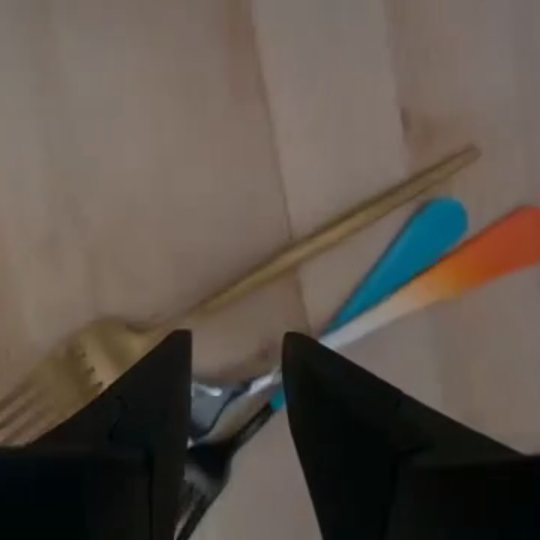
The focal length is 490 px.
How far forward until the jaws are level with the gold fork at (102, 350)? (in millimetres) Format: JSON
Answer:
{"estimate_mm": 40}
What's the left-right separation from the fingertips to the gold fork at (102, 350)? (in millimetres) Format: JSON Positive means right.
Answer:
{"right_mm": -41}
